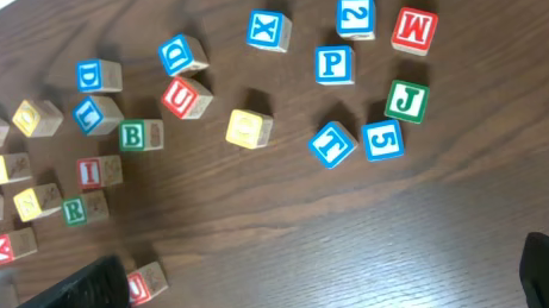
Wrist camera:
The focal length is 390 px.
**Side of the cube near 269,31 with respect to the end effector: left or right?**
For the cube near 269,31, it's left.

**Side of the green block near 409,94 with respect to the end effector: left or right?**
For the green block near 409,94, it's right.

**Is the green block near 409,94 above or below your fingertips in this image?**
The green block near 409,94 appears above the fingertips in the image.

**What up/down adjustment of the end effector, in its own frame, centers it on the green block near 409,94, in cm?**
You'd move 3 centimeters down.

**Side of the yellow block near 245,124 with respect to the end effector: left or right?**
For the yellow block near 245,124, it's left.

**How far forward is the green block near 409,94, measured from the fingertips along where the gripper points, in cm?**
The green block near 409,94: 23 centimeters.

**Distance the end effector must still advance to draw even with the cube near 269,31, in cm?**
27 centimeters from the fingertips.

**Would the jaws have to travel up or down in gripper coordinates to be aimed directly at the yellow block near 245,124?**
Go down.

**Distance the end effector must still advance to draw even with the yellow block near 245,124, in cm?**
Looks like 25 centimeters.

